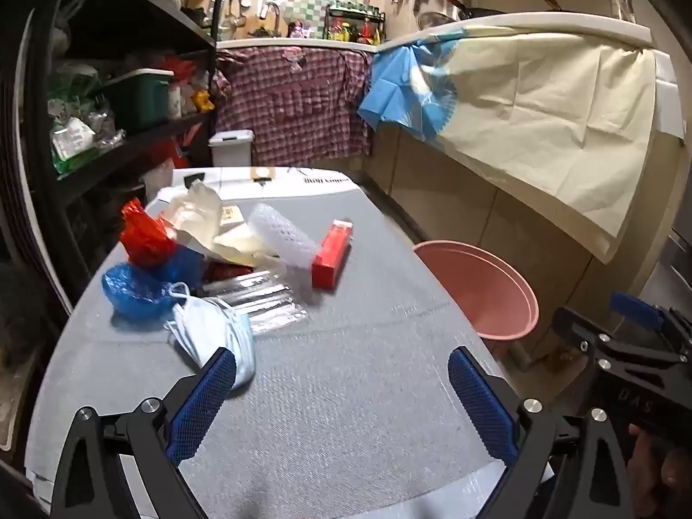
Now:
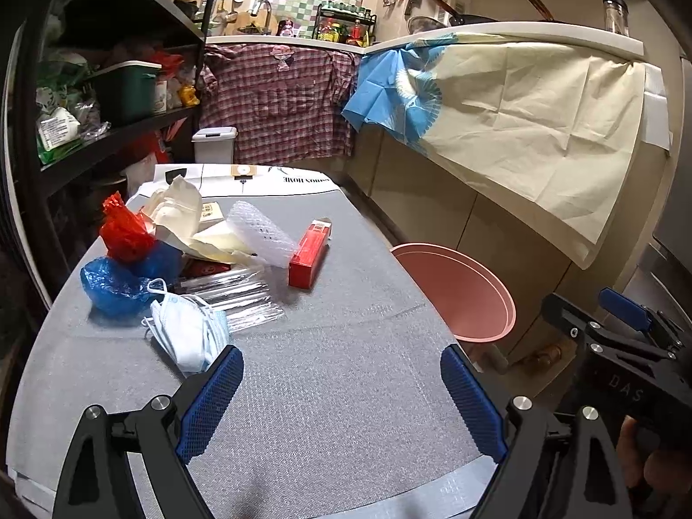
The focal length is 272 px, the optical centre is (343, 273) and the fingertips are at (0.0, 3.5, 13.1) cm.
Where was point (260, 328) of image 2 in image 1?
[284, 330]
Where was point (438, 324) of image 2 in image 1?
[462, 322]
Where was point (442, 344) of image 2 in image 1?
[463, 344]
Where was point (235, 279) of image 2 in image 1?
[258, 281]
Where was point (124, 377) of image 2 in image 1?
[148, 381]
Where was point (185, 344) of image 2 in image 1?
[209, 347]
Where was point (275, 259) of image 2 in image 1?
[297, 261]
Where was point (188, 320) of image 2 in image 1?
[211, 323]
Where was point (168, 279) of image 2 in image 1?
[190, 282]
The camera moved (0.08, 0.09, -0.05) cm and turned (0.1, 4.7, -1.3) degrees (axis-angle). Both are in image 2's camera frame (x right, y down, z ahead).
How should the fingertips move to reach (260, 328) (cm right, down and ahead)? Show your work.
In image 1: (284, 330)
Lens distortion: small
Corrected for the turn = (284, 330) rotated by (-0.1, -4.7, 1.3) degrees = (259, 330)
Shift in y = 330 - 328 = 2 px, too small to triangulate
Depth: about 25.0 cm
Right of the camera: about -8.0 cm
Down from the camera: about 5.4 cm
From the fingertips = (right, down, depth) - fingertips = (-8.0, 5.4, 25.0) - (0.0, 3.5, 13.1) = (-8.0, 1.9, 11.9) cm
Would closing now pinch that exact spot? no
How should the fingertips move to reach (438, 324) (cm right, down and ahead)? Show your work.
In image 1: (462, 322)
Lens distortion: small
Corrected for the turn = (462, 322) rotated by (-0.1, -4.7, 1.3) degrees = (435, 323)
Shift in x = 435 - 438 = -3 px, too small to triangulate
Depth: about 27.1 cm
Right of the camera: about 10.1 cm
Down from the camera: about 5.4 cm
From the fingertips = (right, down, depth) - fingertips = (10.1, 5.4, 27.1) - (0.0, 3.5, 13.1) = (10.1, 1.9, 14.0) cm
Would closing now pinch that exact spot? no
